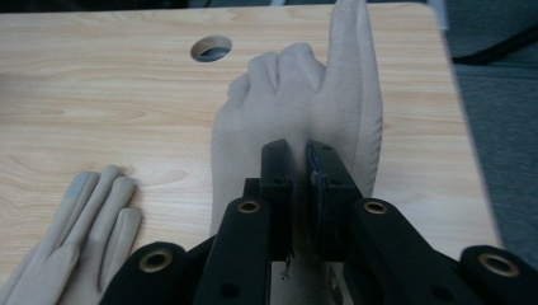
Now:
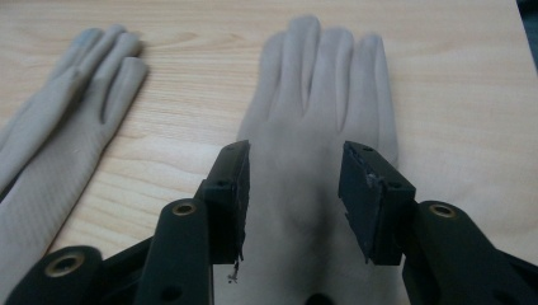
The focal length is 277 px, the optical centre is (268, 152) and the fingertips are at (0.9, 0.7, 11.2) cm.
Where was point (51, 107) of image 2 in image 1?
[51, 294]
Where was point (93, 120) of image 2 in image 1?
[90, 291]
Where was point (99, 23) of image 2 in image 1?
[94, 154]
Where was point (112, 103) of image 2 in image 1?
[108, 265]
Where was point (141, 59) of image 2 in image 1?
[135, 204]
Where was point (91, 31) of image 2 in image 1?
[87, 175]
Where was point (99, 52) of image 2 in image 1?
[95, 206]
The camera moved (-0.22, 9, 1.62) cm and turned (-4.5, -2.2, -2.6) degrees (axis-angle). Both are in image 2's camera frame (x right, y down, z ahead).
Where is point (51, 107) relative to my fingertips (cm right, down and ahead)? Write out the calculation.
In image 1: (51, 294)
Lens distortion: small
With the camera's turn undone = (51, 294) rotated by (4.5, 2.2, 2.6) degrees = (69, 255)
Shift in y = 255 − 107 = 148 px
Pixels from centre = 255 − 152 = 103 px
Depth = (focal length × move down − pixels from centre × move ahead) ÷ shift = (277 × 9 − 103 × 1.62) ÷ 148 = (2493 − 166.86) ÷ 148 = 2326.14 ÷ 148 = 15.7 cm
Right of the camera ≈ -12.5 cm
Down from the camera ≈ -2.6 cm
From the fingertips = (right, down, depth) − fingertips = (-12.5, -2.6, 15.7) − (0.9, 0.7, 11.2) = (-13.4, -3.3, 4.5) cm
Would closing now pinch that exact spot? no
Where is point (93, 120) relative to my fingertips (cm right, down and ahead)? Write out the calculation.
In image 1: (90, 291)
Lens distortion: small
With the camera's turn undone = (90, 291) rotated by (4.5, 2.2, 2.6) degrees = (105, 255)
Shift in y = 255 − 120 = 135 px
Pixels from centre = 255 − 152 = 103 px
Depth = (focal length × move down − pixels from centre × move ahead) ÷ shift = (277 × 9 − 103 × 1.62) ÷ 135 = (2493 − 166.86) ÷ 135 = 2326.14 ÷ 135 = 17.2 cm
Right of the camera = (x − centre x) × depth ÷ focal length = (93 − 268) × 17.2 ÷ 277 = -10.9 cm
Down from the camera = (y − centre y) × depth ÷ focal length = (120 − 152) × 17.2 ÷ 277 = -2.0 cm
From the fingertips = (right, down, depth) − fingertips = (-10.9, -2.0, 17.2) − (0.9, 0.7, 11.2) = (-11.8, -2.7, 6.0) cm
Would closing now pinch that exact spot? no
